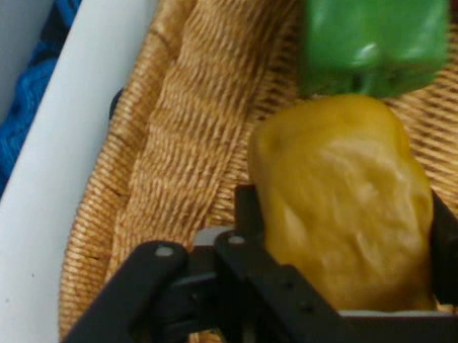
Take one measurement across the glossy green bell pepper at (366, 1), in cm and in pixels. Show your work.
Physical span ≈ 6.1 cm
Edges: (303, 0), (449, 4)
Span in pixels = √((449 - 303)² + (4 - 0)²) = 146 px
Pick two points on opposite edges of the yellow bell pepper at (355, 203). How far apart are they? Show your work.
Physical span ≈ 4.3 cm
Edges: (259, 207), (432, 201)
Span in pixels = √((432 - 259)² + (207 - 201)²) = 173 px
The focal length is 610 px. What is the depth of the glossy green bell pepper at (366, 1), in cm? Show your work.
Distance = focal length × physical span / span in pixels = 610 × 6.1 / 146 = 25.5 cm
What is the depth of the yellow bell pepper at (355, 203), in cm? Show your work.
Distance = focal length × physical span / span in pixels = 610 × 4.3 / 173 = 15.2 cm
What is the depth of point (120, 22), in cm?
34.9
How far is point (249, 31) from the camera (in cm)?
31.0
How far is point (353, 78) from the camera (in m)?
0.270
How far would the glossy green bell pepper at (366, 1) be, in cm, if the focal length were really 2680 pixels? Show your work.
Distance = focal length × physical span / span in pixels = 2680 × 6.1 / 146 = 112.0 cm
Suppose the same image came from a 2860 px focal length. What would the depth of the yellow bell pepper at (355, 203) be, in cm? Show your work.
Distance = focal length × physical span / span in pixels = 2860 × 4.3 / 173 = 71.1 cm
